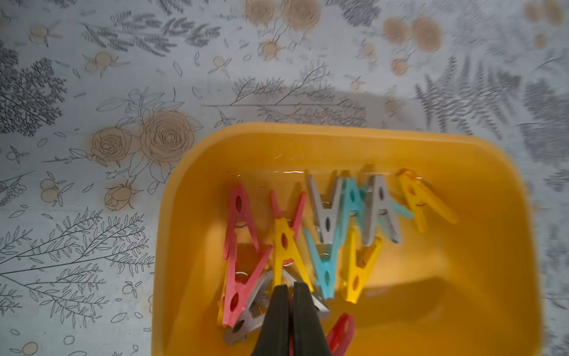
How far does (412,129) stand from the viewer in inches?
8.09

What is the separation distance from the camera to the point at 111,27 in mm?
165

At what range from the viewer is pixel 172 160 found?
0.163m

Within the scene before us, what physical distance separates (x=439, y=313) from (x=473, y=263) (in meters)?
0.054

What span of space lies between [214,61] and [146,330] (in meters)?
0.209

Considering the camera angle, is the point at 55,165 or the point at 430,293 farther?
the point at 430,293

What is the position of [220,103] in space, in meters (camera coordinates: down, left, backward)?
(-0.061, 0.057, -0.175)

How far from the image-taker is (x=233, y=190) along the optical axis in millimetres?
160

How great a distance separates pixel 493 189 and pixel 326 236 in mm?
139

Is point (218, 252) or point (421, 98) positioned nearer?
point (218, 252)

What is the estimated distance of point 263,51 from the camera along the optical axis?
18.6 cm

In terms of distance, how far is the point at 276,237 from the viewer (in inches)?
6.14

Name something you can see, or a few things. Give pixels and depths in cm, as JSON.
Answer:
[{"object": "red clothespin", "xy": [341, 328], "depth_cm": 9.4}]

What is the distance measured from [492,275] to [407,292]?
0.250 ft

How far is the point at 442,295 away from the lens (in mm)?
189

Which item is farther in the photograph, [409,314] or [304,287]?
[409,314]

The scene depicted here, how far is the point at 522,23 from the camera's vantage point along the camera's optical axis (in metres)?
0.250

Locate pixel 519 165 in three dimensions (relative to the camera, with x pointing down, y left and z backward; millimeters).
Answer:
(-13, -264, -225)
